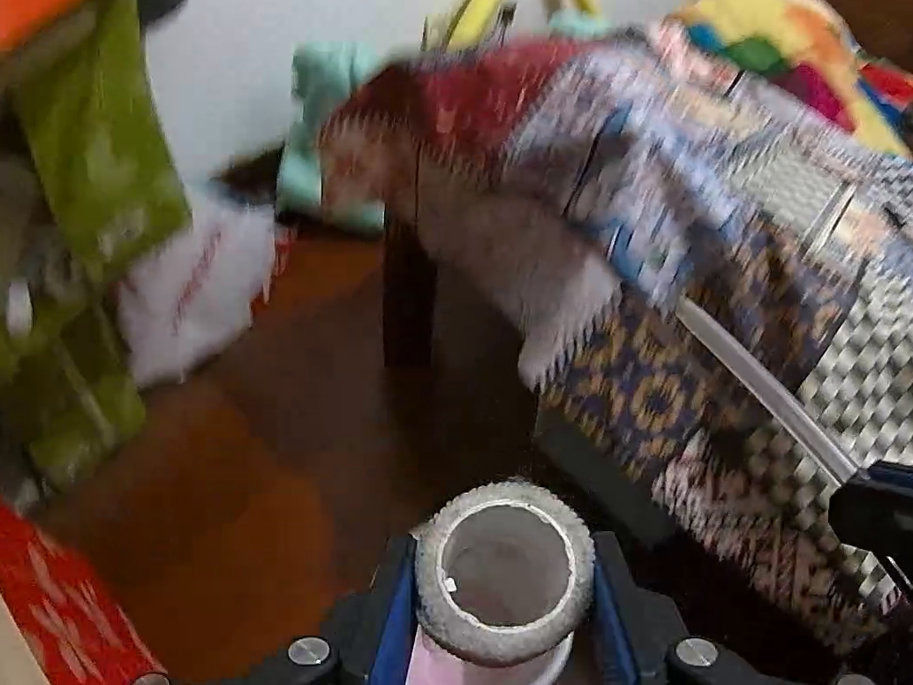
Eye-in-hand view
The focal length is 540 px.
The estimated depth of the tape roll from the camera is 4 inches.
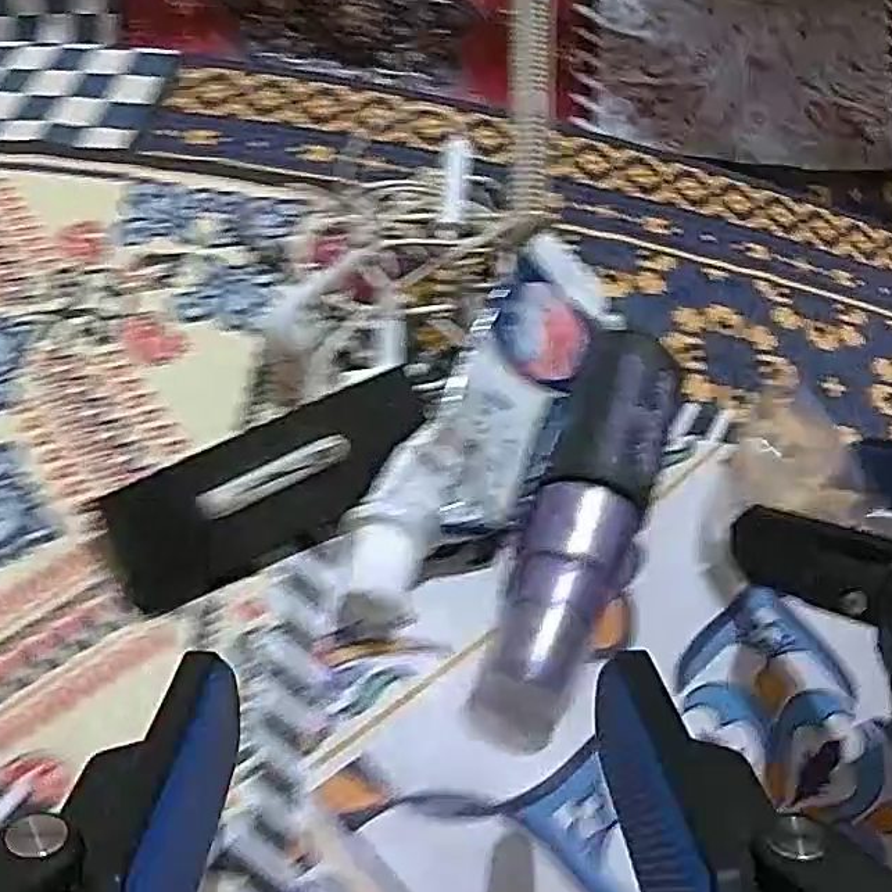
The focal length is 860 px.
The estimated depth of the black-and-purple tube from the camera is 7 inches.
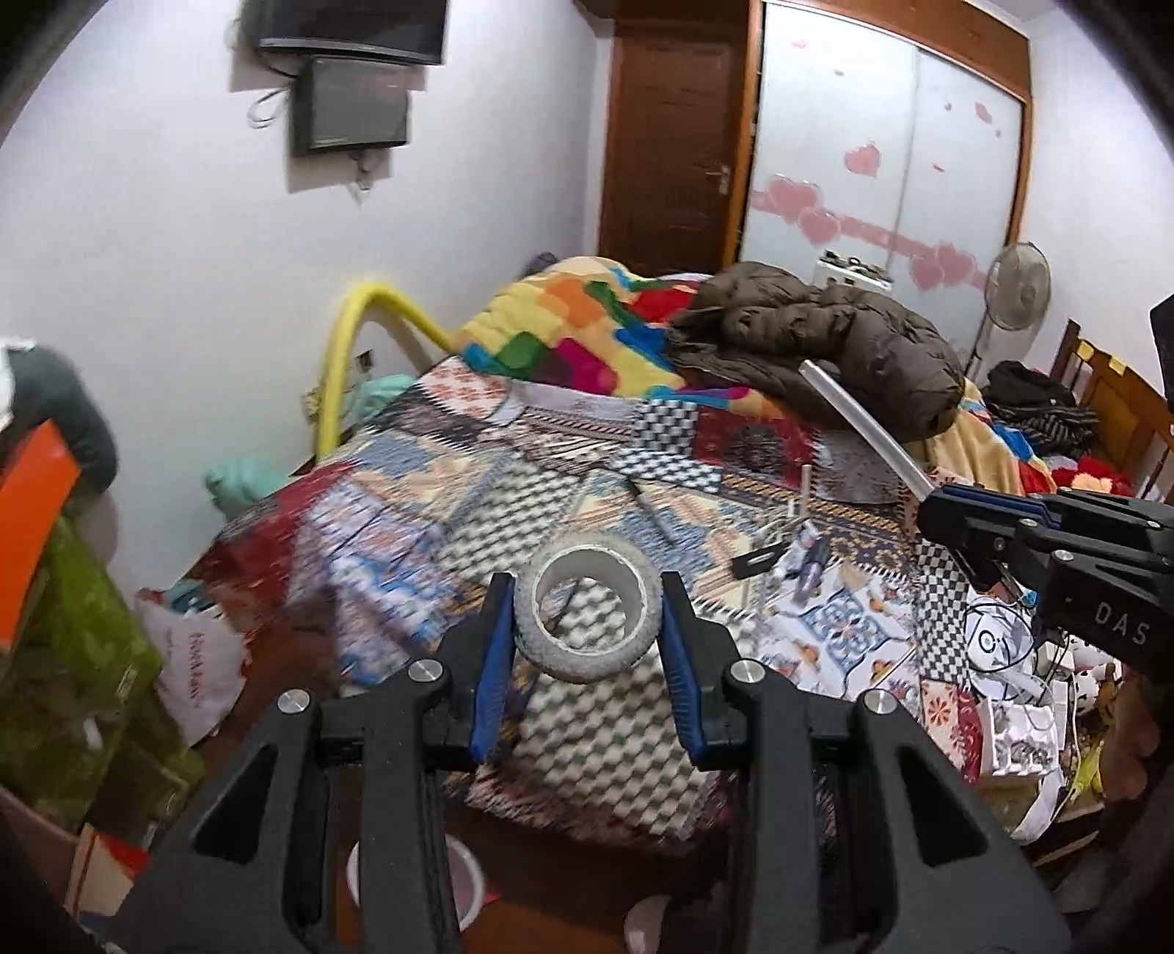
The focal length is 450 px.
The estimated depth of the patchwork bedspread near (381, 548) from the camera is 17 inches.
